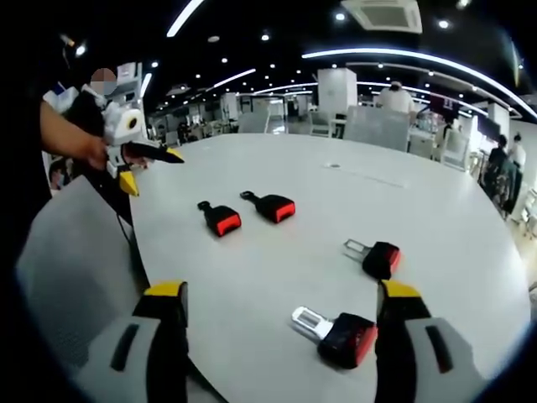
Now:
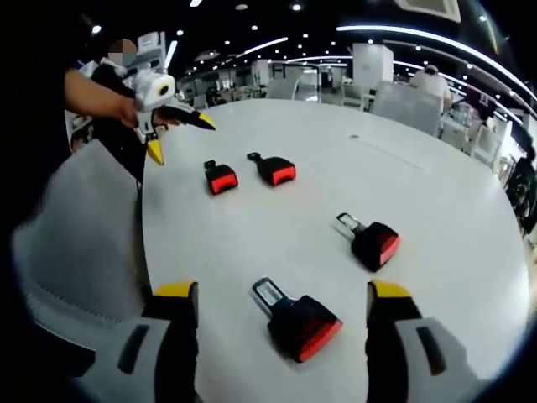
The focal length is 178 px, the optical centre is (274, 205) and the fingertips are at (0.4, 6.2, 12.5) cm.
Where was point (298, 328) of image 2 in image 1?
[346, 340]
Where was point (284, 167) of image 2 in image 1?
[285, 204]
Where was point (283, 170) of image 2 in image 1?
[284, 207]
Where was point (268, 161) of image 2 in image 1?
[266, 199]
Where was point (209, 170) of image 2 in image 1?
[206, 212]
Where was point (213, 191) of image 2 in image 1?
[218, 234]
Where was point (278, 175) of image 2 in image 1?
[280, 213]
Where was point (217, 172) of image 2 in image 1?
[218, 214]
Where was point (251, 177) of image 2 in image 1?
[250, 216]
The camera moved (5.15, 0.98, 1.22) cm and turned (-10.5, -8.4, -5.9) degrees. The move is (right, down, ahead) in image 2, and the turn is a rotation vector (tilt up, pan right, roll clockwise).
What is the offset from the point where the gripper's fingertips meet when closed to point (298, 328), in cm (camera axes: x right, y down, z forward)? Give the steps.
In image 1: (346, 340)
Lens distortion: too large to triangulate
Depth by eye ≈ 11.1 cm
Right of the camera ≈ 1.9 cm
Down from the camera ≈ 9.4 cm
Offset = (right, down, depth) − fingertips = (1.9, 9.4, 11.1) − (0.4, 6.2, 12.5) = (1.5, 3.2, -1.4) cm
Would the fingertips close on that exact spot? no
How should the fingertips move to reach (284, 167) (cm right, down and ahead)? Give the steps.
In image 1: (285, 204)
Lens distortion: small
Without the rotation = (285, 204) rotated by (10.5, 8.4, 5.9) degrees = (314, 173)
Disparity in x = 314 − 284 = 30 px
Pixels from centre = 314 − 274 = 40 px
Depth = (focal length × move right − pixels from centre × move ahead) ÷ disparity = (178 × 5.15 − 40 × 1.22) ÷ 30 = (916.7 − 48.8) ÷ 30 = 867.9 ÷ 30 = 28.9 cm
Right of the camera ≈ 1.7 cm
Down from the camera ≈ -6.3 cm
Offset = (right, down, depth) − fingertips = (1.7, -6.3, 28.9) − (0.4, 6.2, 12.5) = (1.3, -12.5, 16.4) cm
Would the fingertips close on that exact spot? no
